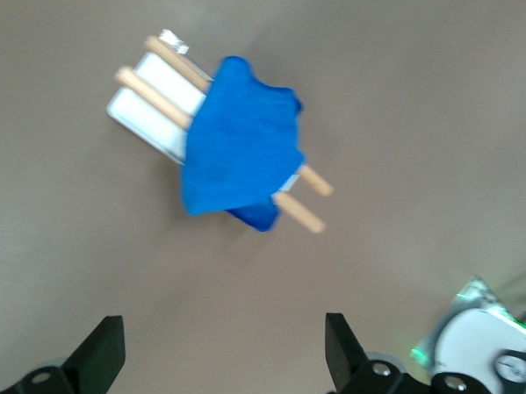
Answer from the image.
fingers-to-towel seen at (241,139) vertical offset, tool frame:
Up: 96 millimetres
the towel seen at (241,139) left-right offset from the jaws:
Right: 4 millimetres
